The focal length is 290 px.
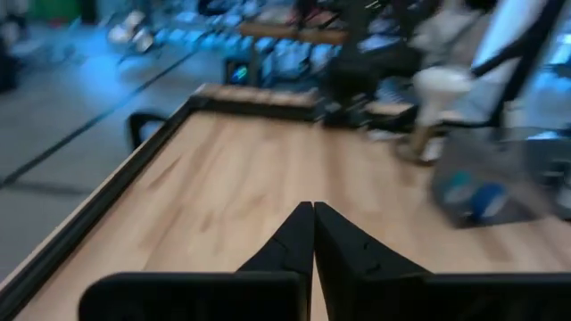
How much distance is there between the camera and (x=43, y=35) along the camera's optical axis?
3.869 m

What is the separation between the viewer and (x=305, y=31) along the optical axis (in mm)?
1800

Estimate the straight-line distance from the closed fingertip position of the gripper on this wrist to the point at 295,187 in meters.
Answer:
0.385

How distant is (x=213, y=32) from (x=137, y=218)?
4442 millimetres

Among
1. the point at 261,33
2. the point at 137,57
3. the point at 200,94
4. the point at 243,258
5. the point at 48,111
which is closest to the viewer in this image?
the point at 243,258

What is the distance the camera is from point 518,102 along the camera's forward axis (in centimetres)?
63.4

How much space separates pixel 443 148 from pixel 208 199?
378mm

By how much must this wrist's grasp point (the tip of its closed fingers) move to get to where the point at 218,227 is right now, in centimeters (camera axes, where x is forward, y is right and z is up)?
(29.5, -10.7, -7.1)

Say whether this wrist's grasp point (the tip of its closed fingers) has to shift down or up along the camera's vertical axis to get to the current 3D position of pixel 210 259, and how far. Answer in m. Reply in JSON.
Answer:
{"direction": "down", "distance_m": 0.102}

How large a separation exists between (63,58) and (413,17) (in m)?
4.576

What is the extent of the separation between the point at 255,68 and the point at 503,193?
1859mm

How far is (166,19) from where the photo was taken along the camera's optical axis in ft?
13.881

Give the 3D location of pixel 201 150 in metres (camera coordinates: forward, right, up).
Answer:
(0.569, -0.169, 0.026)

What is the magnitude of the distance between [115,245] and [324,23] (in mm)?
1877

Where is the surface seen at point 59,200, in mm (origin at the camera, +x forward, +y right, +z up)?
(1604, -1280, -207)

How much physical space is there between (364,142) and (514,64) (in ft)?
1.136

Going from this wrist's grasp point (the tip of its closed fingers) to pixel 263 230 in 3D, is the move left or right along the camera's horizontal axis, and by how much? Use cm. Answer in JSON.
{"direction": "left", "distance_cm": 4.4}

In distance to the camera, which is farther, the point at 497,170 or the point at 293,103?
the point at 293,103

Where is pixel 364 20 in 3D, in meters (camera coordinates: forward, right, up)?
(0.595, 0.160, 0.295)

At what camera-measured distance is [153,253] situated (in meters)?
0.361

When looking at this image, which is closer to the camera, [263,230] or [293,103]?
[263,230]

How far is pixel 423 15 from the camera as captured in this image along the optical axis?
0.319 meters

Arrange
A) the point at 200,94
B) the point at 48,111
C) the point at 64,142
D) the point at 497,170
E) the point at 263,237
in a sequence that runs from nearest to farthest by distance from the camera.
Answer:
the point at 263,237, the point at 497,170, the point at 200,94, the point at 64,142, the point at 48,111

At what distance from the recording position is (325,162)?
56.6 cm

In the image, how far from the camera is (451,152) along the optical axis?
437mm

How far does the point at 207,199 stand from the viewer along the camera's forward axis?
0.453 metres

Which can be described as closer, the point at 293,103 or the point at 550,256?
the point at 550,256
